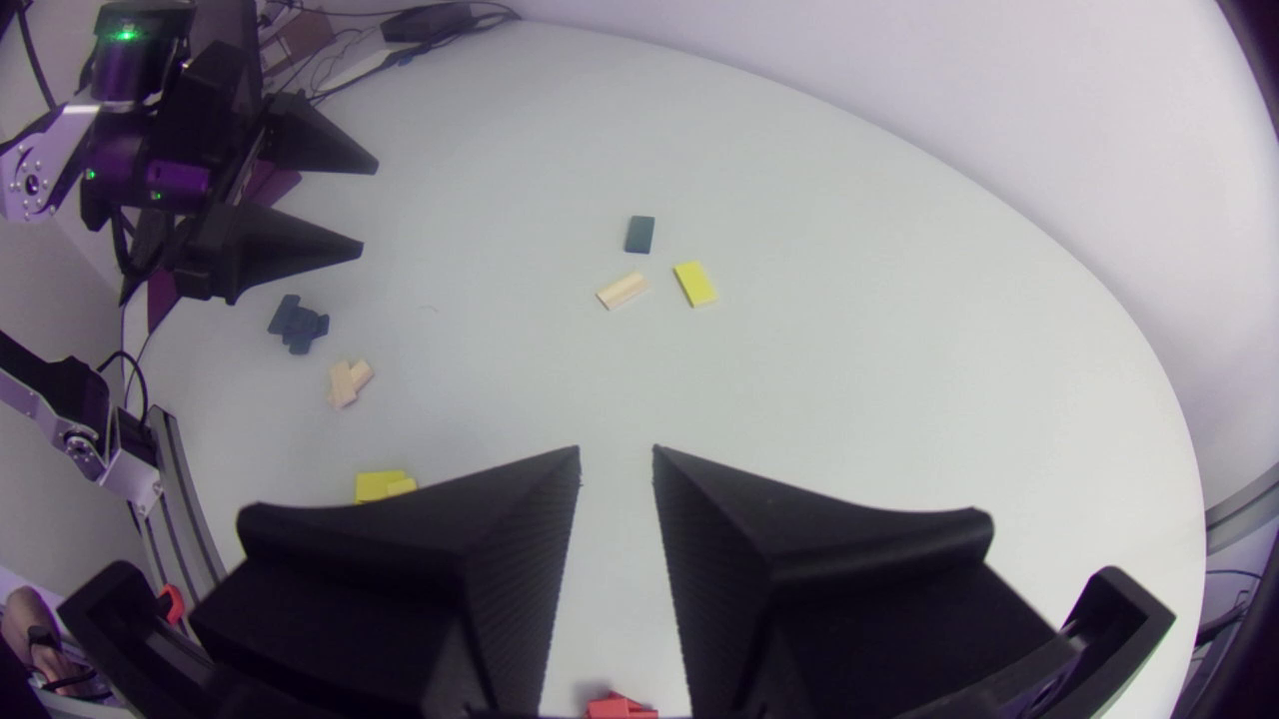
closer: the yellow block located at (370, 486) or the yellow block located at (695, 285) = yellow block located at (370, 486)
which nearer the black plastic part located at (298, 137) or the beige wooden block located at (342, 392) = black plastic part
